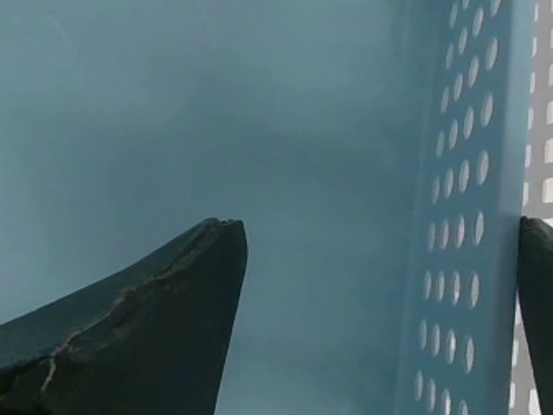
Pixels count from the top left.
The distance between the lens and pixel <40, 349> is 0.08 m.
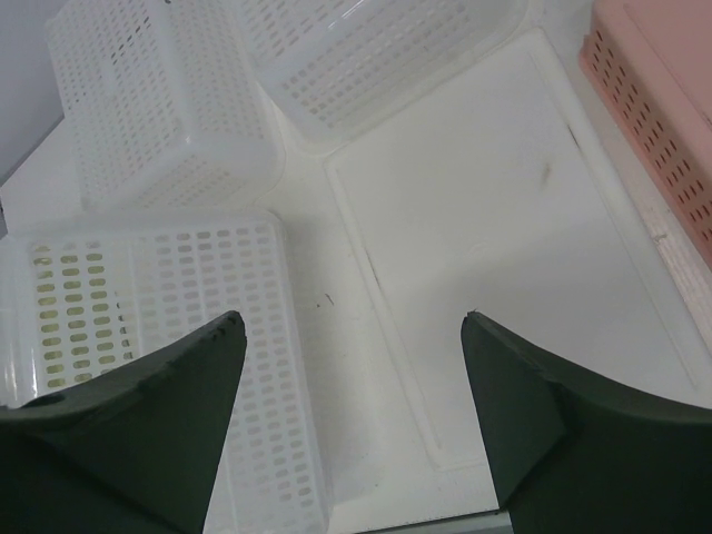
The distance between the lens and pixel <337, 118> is 0.43 m.
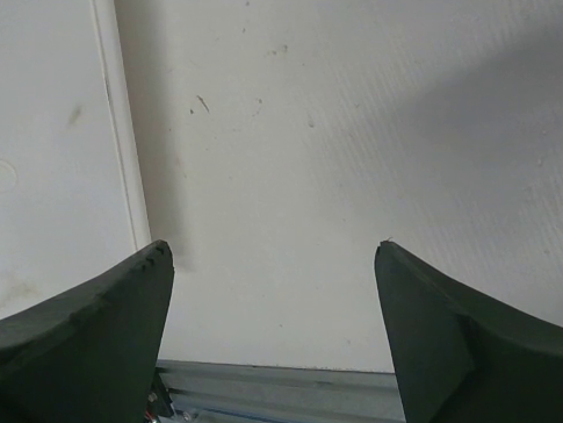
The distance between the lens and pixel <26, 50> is 0.28 m.
